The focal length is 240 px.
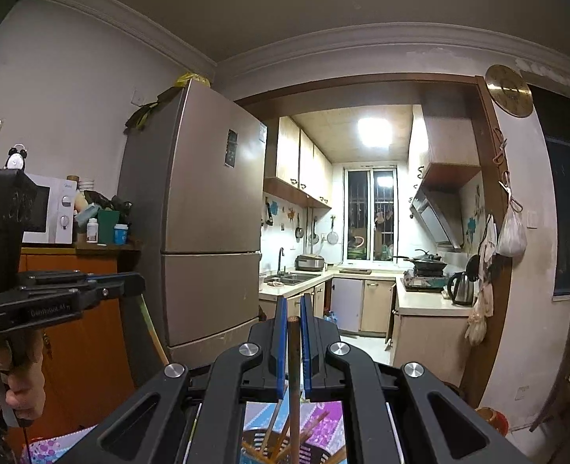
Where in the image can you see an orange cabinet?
[81,324]

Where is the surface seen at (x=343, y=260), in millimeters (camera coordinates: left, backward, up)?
(-838, -3377, -408)

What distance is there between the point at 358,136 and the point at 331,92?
1286 mm

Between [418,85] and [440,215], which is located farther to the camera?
[440,215]

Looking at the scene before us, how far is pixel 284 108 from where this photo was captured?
1.545 metres

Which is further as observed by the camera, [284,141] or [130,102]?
[284,141]

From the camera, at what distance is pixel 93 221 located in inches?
26.99

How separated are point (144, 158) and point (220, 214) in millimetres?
443

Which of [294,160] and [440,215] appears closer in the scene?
[440,215]

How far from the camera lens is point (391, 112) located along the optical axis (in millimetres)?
1842

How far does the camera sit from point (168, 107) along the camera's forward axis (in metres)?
0.860

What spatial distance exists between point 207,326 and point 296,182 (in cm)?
162.0

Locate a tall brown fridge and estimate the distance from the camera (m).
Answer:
[205, 225], 0.917 m

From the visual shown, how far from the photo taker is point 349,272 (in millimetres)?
2929

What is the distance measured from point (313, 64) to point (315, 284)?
6.217 ft

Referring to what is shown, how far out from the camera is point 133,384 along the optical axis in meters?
0.788

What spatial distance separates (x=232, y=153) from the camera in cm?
103.3

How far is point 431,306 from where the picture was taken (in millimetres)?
1229

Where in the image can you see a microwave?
(56, 213)

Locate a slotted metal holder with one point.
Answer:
[324, 461]

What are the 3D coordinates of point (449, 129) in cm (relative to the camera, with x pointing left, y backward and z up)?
(-103.2, -117.6, 65.8)
